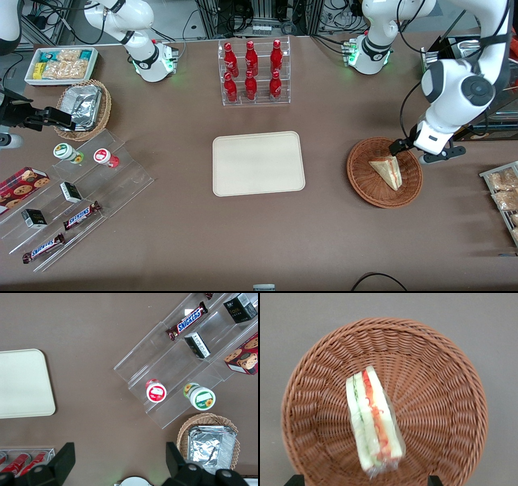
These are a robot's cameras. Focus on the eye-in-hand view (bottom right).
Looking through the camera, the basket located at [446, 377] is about 31.3 cm away.
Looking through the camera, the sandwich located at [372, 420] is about 24.5 cm away.
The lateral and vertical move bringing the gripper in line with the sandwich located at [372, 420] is 0.1 cm to the right and 2.9 cm up.
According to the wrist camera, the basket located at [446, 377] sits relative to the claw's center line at 7.9 cm up.
